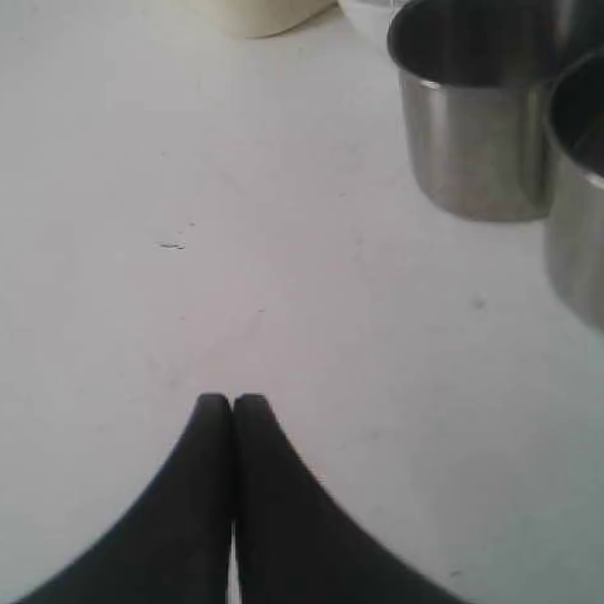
Q: Where along the depth axis is the steel mugs @ x=469, y=113, counting from the camera? Give it in centimetres.
A: 21.7
Q: how much up/down does the arm need to go, in the gripper frame, to face the steel mugs @ x=469, y=113 straight on
Give it in centimetres.
A: up by 4.8
